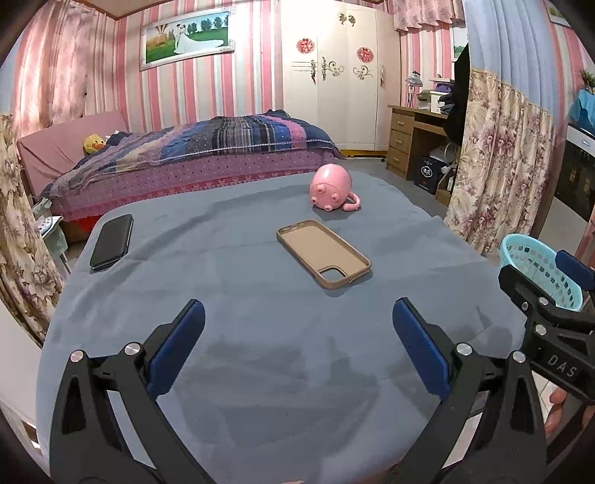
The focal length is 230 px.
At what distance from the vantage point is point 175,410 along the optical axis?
0.450ft

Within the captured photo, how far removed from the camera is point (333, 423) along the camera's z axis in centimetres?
13.8

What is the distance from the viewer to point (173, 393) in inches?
5.93

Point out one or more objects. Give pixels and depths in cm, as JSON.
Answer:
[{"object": "blue-grey tablecloth", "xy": [260, 335], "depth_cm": 21.5}, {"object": "black phone", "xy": [111, 242], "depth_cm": 32.0}, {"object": "tan phone case", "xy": [324, 253], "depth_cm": 32.1}, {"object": "pink pig-shaped mug", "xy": [332, 188], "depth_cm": 40.2}]

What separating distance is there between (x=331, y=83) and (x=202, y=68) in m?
1.703

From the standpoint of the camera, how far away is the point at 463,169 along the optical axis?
0.761 metres

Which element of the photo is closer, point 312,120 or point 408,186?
point 408,186

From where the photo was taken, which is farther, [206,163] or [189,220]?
[206,163]

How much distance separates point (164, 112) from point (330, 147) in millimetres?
2594

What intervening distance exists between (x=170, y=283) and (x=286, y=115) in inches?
93.25

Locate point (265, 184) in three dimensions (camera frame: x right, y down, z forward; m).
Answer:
(-0.076, -0.125, 0.530)

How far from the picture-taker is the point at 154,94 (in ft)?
7.267

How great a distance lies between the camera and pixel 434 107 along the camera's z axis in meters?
1.747

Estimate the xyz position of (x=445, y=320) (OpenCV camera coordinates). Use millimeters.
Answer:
(173, 97, 215)

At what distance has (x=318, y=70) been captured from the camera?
83.12 inches

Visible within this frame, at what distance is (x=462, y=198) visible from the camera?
2.657ft

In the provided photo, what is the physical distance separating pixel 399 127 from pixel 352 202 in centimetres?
207.5

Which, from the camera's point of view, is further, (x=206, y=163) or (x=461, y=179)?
(x=206, y=163)
